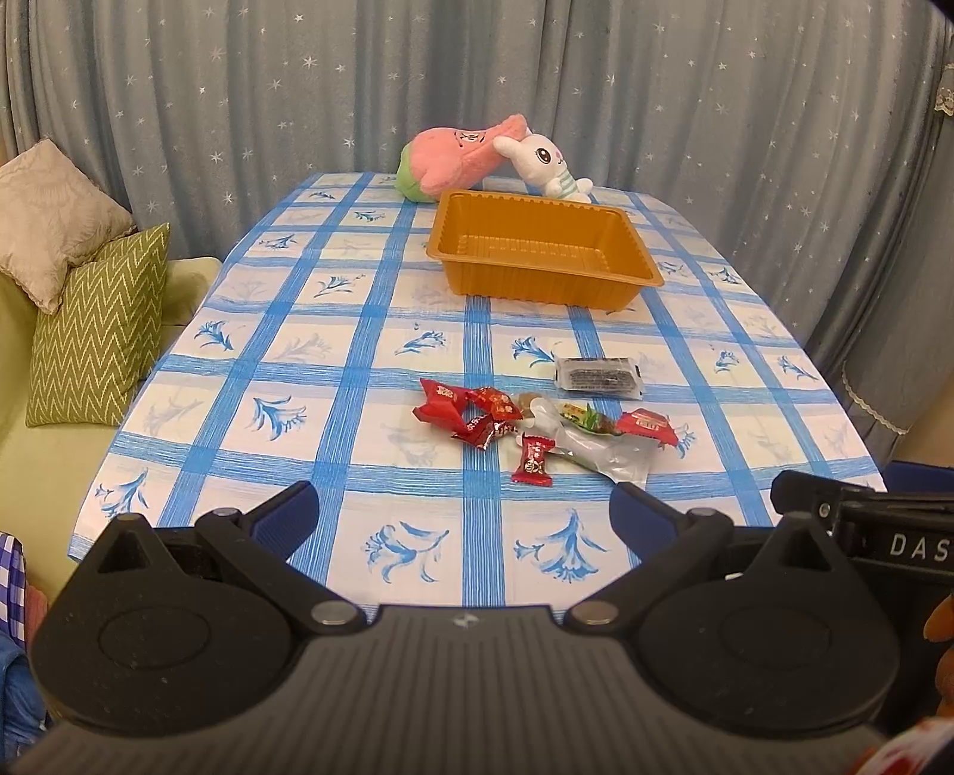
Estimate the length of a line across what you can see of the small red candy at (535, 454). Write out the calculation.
Physical size ≈ 3.6 cm
Edges: (531, 483), (538, 437)
Size in pixels = sqrt((538 - 531)^2 + (483 - 437)^2) = 47 px
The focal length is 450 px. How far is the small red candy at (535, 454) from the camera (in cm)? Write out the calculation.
Distance from the camera = focal length * physical size / size in pixels = 450 * 3.6 / 47 = 34.5 cm
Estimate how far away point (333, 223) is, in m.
0.659
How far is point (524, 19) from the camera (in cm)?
65.5
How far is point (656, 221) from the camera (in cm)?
77.8
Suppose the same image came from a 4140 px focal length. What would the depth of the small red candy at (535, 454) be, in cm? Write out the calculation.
Distance from the camera = focal length * physical size / size in pixels = 4140 * 3.6 / 47 = 317.1 cm
